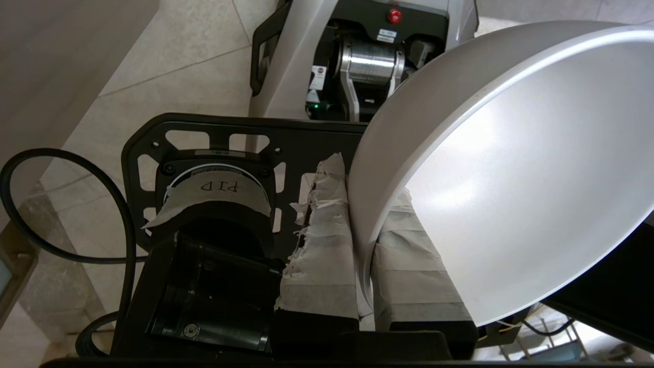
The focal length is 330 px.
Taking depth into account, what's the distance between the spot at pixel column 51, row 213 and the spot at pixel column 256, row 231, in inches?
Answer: 49.9 inches
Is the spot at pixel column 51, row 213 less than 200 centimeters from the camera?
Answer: yes
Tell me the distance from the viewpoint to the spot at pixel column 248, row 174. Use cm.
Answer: 27.8 centimeters
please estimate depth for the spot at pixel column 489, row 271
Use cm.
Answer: 20.6 centimeters
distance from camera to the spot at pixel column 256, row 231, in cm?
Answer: 23.0 centimeters
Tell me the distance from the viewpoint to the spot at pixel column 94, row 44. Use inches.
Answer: 17.2 inches
